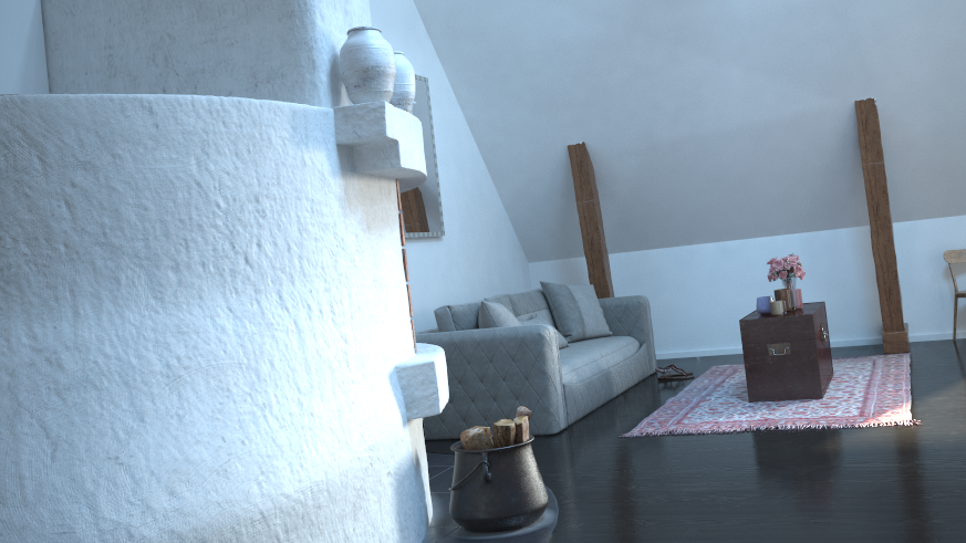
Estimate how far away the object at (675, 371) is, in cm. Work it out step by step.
Edges: (657, 374), (692, 373)
Real span ≈ 26.2 cm
Span in pixels = √((692 - 657)² + (374 - 373)²) = 35 px
Focal length ≈ 980 px
Depth = focal length × real span / span in pixels = 980 × 26.2 / 35 = 733.6 cm
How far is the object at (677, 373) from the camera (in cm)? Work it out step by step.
Edges: (657, 376), (692, 373)
Real span ≈ 25.9 cm
Span in pixels = √((692 - 657)² + (376 - 373)²) = 35 px
Depth = focal length × real span / span in pixels = 980 × 25.9 / 35 = 725.2 cm
